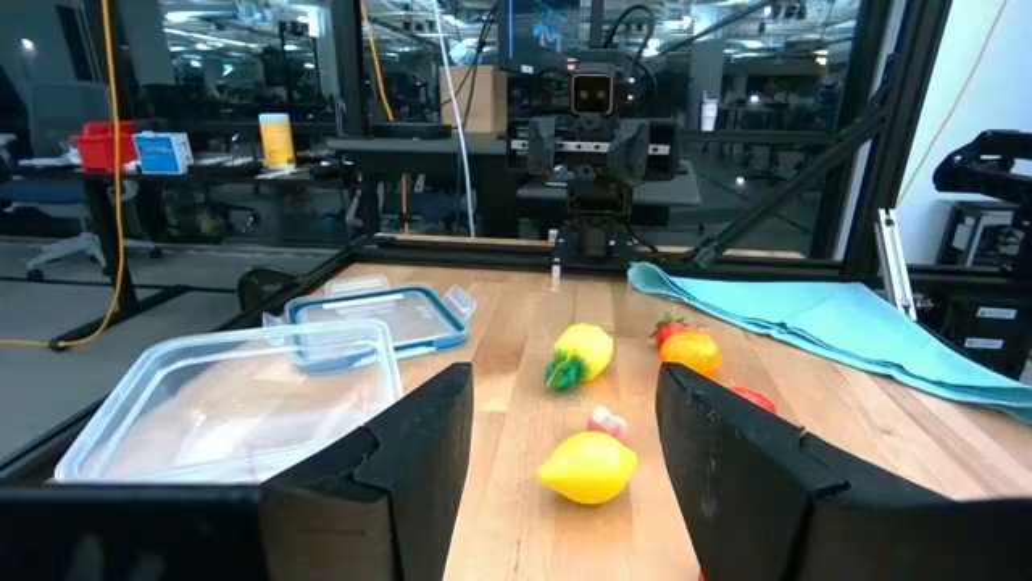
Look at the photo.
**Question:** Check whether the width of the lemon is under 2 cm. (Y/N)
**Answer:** N.

